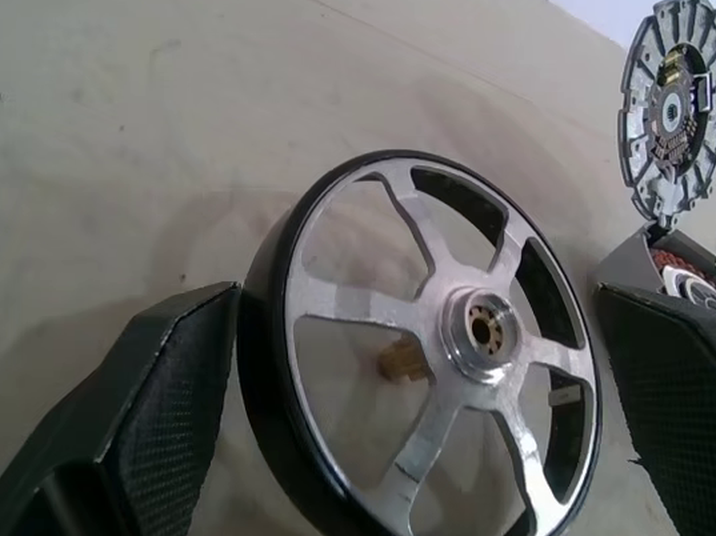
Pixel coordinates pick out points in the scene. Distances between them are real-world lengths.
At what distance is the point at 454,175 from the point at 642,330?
51 millimetres

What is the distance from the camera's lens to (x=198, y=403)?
8.2cm

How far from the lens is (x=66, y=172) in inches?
4.43

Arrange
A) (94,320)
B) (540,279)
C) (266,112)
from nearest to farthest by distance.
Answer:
(94,320)
(540,279)
(266,112)

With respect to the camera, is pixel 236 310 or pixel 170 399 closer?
pixel 170 399

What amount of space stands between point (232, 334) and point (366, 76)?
15.7 centimetres

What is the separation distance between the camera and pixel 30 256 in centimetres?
9.7

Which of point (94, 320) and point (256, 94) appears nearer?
point (94, 320)

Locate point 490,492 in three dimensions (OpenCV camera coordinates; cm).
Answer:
(3.0, 5.1, 11.8)

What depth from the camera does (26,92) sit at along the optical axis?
0.395 feet

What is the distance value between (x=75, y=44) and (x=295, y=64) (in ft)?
0.257

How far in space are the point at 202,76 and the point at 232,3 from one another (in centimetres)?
5.9

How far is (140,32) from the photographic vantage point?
0.157m

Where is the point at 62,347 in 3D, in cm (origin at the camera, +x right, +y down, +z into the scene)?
(-5.0, 1.3, 8.9)

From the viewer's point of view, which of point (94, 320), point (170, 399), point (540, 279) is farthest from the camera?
point (540, 279)

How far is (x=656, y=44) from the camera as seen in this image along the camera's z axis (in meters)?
0.191

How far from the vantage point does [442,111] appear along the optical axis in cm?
24.3

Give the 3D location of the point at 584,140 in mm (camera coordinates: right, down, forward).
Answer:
(150, -84, 336)

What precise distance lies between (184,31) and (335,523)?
157 millimetres

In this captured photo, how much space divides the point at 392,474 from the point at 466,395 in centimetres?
2.1

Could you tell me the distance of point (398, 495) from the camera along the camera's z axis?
82 millimetres

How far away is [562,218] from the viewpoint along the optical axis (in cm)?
24.3
